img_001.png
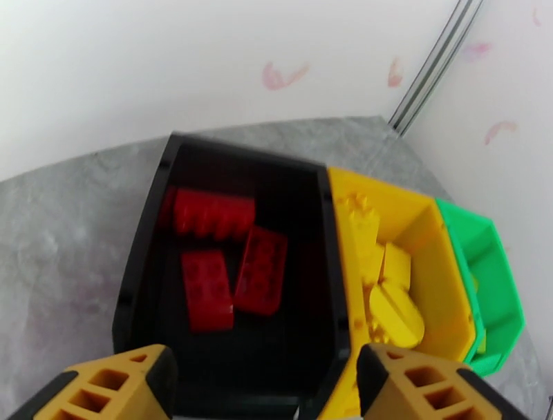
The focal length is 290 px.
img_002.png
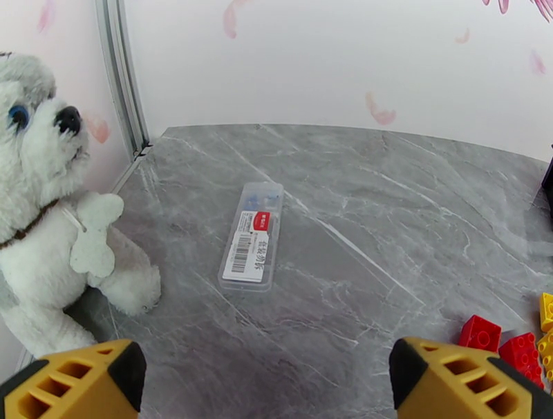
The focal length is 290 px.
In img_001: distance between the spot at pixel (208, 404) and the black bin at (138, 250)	0.093 meters
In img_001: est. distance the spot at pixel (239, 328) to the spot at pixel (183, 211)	0.098 meters
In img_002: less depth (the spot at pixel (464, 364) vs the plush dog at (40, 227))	the spot at pixel (464, 364)
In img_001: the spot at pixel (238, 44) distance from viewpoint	0.252 meters
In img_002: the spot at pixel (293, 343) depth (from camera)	0.190 meters
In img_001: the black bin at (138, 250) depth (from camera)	0.137 meters
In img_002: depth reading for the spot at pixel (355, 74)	0.376 meters
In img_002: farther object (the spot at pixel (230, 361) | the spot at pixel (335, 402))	the spot at pixel (230, 361)
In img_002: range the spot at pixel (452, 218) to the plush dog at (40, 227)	0.368 meters
